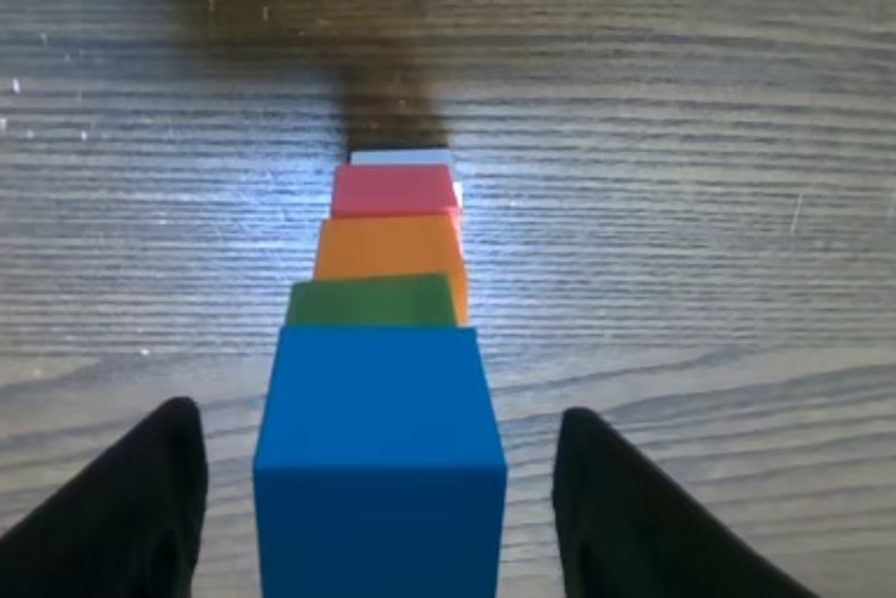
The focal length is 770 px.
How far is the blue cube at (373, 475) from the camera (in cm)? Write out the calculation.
Real span ~ 2.5 cm
Opposite edges: (255, 475), (505, 475)
Span in the image = 505 - 255 = 250 px
Distance = focal length * real span / span in the image = 770 * 2.5 / 250 = 7.7 cm
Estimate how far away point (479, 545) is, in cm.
6.9
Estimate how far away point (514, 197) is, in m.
0.204
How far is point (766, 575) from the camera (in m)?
0.061
